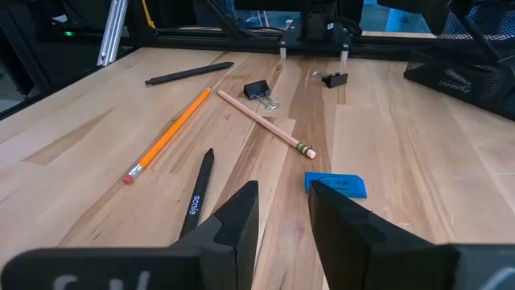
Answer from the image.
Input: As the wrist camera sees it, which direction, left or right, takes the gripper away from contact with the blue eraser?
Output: Left.
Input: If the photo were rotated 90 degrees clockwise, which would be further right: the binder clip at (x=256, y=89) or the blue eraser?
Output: The binder clip.
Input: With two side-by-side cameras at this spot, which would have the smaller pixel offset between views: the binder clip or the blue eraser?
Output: The binder clip.
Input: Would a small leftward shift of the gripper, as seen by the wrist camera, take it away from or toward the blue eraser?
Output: Away from.
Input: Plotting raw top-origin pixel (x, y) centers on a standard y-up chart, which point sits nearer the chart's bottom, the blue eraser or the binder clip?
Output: The binder clip.
